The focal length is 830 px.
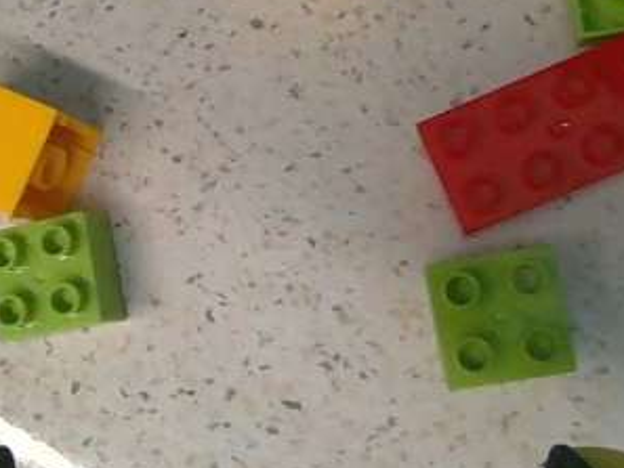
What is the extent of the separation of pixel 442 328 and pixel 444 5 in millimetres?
93

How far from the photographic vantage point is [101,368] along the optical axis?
241 mm

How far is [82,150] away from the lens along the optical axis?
0.24 metres

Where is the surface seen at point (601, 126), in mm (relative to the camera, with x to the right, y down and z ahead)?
(72, -27, 206)

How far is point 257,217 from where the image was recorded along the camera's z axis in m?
0.24

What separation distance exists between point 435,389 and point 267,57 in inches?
4.15

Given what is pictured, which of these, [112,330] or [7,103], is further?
[112,330]

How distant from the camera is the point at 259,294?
235mm

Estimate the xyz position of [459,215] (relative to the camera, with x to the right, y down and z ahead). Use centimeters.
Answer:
(3.7, -0.5, 21.0)

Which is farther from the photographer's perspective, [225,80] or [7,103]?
[225,80]

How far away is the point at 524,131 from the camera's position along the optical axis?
20.9cm

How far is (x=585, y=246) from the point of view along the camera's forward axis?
22.3 cm

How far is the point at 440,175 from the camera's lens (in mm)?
211

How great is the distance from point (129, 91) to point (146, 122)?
0.038ft

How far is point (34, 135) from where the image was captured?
0.22 meters

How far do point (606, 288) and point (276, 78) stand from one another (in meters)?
0.11

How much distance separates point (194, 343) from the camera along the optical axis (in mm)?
237

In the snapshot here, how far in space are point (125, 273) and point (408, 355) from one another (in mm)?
85

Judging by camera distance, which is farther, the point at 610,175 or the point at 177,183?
the point at 177,183

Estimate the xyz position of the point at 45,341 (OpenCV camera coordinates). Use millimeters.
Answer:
(-80, 32, 244)

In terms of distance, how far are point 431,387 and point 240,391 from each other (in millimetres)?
53
